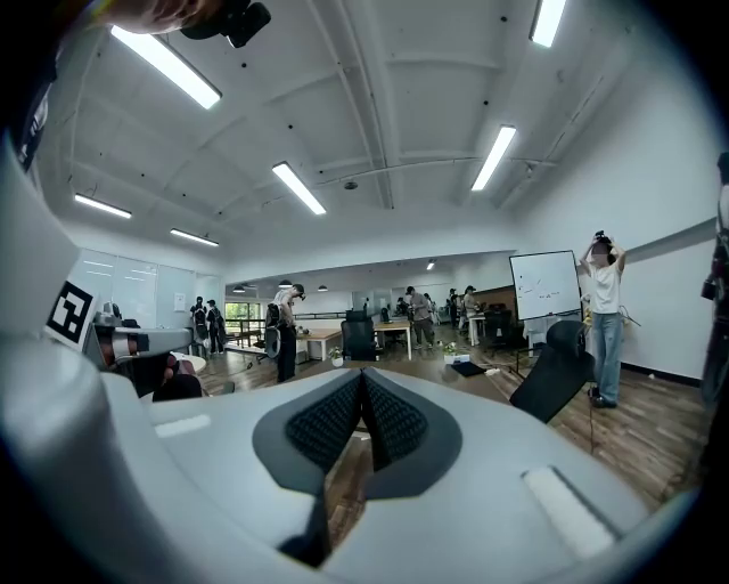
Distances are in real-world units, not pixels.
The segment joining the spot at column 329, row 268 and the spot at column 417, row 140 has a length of 3.03 metres.
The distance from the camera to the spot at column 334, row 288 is 5.22 metres.
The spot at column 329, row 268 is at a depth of 3.95 metres.
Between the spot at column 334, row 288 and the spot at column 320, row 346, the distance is 2.02 metres.
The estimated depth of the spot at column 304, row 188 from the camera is 2.11 metres.
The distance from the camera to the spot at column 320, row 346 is 3.64 metres.
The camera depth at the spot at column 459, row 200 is 3.29 metres.
